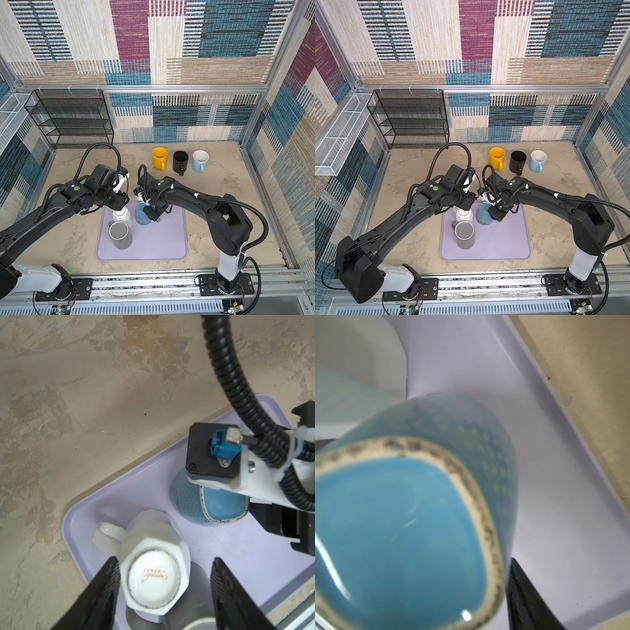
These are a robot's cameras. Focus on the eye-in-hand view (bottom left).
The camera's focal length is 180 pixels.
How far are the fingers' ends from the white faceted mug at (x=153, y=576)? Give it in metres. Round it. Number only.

0.06

